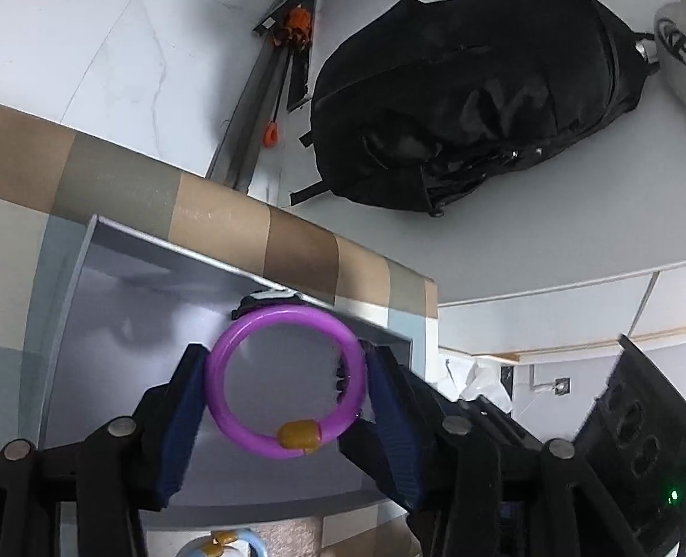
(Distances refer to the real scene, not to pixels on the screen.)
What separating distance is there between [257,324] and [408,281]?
0.793 feet

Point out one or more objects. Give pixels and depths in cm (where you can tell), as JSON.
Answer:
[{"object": "purple bangle", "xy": [239, 427]}, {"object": "black backpack", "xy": [469, 95], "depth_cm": 33.6}, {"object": "grey tray", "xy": [106, 336], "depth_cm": 13.8}]

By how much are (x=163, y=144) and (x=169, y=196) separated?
0.541 meters

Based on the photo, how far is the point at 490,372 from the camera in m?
1.498

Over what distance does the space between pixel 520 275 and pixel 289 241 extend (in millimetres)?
315

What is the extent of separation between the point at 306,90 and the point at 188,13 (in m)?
0.362

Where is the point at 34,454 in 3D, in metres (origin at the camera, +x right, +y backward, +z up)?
(-0.064, -0.052, -0.040)

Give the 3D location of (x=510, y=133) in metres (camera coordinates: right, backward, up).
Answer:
(0.182, -0.344, 0.148)

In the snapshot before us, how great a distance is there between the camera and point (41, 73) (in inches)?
16.37

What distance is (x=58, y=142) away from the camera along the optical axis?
130 millimetres

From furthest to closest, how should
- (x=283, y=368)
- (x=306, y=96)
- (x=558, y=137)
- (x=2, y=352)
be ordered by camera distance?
(x=306, y=96) > (x=558, y=137) > (x=283, y=368) > (x=2, y=352)

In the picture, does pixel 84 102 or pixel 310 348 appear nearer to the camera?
pixel 310 348

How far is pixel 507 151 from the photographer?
0.360 meters

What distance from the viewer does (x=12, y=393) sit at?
102 mm

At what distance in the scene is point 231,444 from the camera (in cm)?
17.9

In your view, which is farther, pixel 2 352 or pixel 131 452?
pixel 2 352

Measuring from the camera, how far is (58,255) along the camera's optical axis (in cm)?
12.8

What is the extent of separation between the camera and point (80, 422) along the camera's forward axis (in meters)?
0.121
